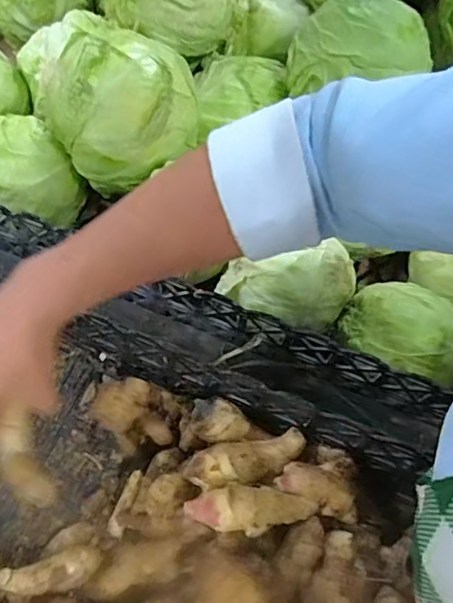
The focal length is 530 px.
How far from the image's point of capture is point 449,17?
2.045 feet

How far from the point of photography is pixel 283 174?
31.0 cm

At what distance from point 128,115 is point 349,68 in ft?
0.694

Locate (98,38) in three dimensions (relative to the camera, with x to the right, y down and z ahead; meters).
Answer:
(-0.118, -0.240, 0.489)

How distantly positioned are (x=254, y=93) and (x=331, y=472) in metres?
0.391

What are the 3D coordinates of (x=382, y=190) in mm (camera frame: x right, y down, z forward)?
(79, -56, 277)

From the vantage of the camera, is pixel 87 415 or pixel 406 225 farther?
pixel 87 415

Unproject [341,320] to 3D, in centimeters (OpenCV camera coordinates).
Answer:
(11.0, 1.9, 52.2)

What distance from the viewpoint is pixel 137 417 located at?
19.36 inches

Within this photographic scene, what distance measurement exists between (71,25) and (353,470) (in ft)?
1.809

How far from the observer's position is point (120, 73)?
0.478 m

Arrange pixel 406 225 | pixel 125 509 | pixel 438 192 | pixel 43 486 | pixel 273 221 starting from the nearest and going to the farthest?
1. pixel 438 192
2. pixel 406 225
3. pixel 273 221
4. pixel 43 486
5. pixel 125 509

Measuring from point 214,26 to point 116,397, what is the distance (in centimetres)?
43.1

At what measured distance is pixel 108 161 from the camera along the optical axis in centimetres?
50.3

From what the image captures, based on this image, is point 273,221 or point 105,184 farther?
point 105,184

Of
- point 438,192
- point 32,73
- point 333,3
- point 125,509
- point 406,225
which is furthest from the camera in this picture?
point 32,73

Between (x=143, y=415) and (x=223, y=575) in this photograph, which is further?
(x=143, y=415)

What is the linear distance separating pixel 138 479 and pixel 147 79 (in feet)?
1.171

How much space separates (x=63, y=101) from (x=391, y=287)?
13.69 inches

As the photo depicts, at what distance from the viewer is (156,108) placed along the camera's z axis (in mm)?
486

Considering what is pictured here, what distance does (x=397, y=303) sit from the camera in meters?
0.487

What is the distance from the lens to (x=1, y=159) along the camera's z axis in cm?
51.2

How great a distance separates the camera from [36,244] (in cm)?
52.5
